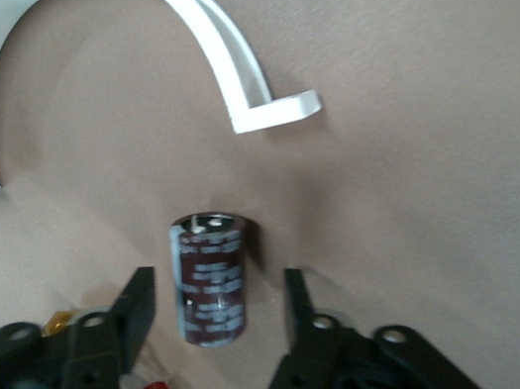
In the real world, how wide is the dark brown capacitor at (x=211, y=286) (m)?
0.028 meters

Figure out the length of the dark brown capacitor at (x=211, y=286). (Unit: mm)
52 millimeters

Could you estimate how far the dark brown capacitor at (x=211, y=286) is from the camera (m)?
0.147 meters

